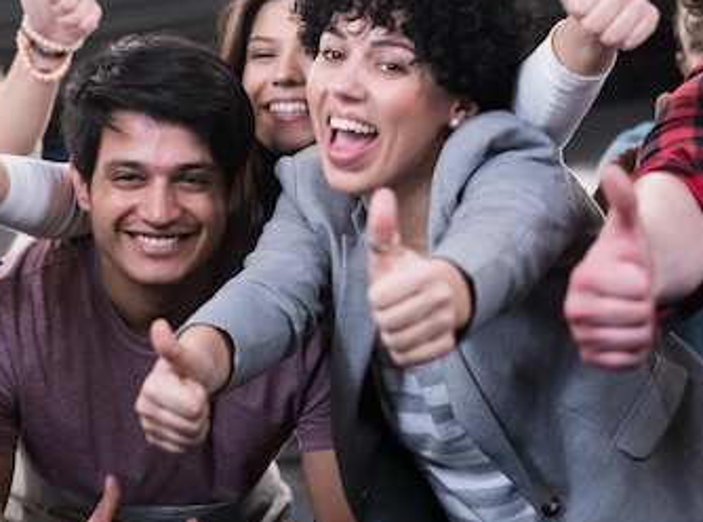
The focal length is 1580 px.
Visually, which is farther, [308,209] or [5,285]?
[5,285]

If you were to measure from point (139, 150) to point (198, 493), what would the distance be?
0.56 m

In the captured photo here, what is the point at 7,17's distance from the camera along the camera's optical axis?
837 cm

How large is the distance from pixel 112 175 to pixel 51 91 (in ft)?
1.76

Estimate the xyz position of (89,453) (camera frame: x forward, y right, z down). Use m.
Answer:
(2.52, -0.42, 0.31)

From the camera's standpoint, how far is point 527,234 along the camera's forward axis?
1790mm

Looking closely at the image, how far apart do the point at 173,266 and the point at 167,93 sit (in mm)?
282

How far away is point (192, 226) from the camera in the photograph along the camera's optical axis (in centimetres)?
249

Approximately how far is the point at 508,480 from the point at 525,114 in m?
0.50

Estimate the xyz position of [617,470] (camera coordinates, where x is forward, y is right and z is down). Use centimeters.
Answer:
(201, 34, 26)

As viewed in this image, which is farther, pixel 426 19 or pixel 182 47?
pixel 182 47

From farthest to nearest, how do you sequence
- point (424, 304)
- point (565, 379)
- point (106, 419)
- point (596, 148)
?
point (596, 148) > point (106, 419) > point (565, 379) > point (424, 304)

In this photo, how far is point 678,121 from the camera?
76.8 inches

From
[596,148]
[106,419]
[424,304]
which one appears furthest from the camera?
[596,148]

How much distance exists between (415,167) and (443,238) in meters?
0.26

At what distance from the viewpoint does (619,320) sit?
4.82 feet

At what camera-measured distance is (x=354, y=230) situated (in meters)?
2.15

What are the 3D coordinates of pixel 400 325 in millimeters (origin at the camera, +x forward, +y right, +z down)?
(1562, 49, 63)

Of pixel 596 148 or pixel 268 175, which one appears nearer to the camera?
pixel 268 175

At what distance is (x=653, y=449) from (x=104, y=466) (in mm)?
931

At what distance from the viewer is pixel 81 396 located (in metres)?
2.50

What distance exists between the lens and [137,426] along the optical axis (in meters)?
2.51

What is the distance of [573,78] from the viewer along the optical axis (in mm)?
2114
